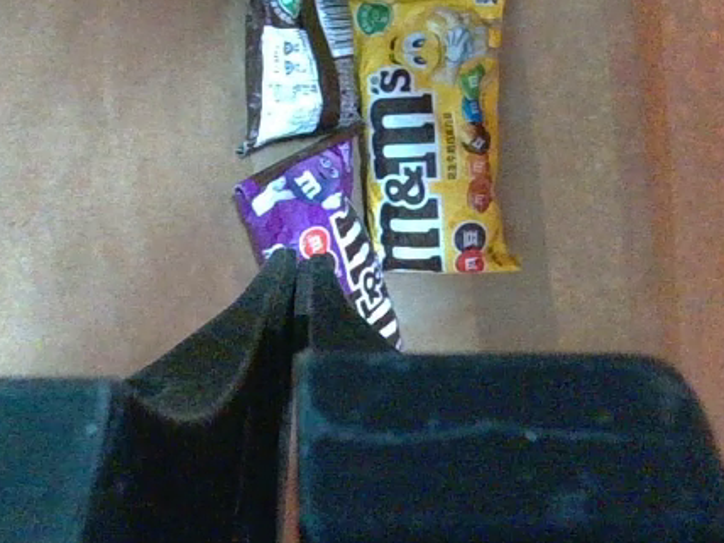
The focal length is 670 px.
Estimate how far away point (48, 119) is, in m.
0.153
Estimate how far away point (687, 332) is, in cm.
23.8
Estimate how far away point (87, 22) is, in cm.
15.9
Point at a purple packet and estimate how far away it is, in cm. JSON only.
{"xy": [296, 205], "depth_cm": 22.4}
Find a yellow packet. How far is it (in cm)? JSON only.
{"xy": [427, 12], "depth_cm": 24.8}
